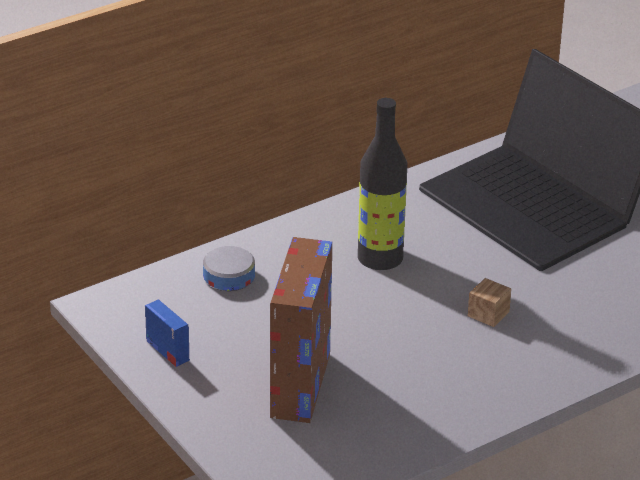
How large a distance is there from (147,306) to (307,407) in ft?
1.028

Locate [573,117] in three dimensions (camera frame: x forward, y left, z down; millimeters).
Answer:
(3495, -437, -211)

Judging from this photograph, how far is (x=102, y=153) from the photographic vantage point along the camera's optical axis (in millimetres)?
3608

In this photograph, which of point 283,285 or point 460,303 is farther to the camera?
point 460,303

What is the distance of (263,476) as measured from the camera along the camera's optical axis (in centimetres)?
292.8

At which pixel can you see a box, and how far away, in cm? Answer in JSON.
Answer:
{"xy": [300, 329], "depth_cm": 292.1}

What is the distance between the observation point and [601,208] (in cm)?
346.7

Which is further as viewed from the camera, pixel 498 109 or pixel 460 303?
pixel 498 109

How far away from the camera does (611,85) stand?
5457 millimetres

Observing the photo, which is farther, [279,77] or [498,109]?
[498,109]

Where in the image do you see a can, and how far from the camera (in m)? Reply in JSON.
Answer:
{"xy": [229, 268], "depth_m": 3.275}

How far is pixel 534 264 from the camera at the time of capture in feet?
10.957

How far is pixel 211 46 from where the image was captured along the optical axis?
3.627 metres

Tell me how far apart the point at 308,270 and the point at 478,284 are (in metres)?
0.374

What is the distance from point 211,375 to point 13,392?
30.91 inches

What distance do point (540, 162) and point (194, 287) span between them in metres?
0.685

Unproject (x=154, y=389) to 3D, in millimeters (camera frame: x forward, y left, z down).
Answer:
(3082, 252, 227)

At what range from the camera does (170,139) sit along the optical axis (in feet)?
12.083

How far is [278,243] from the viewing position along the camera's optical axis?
3.392 meters
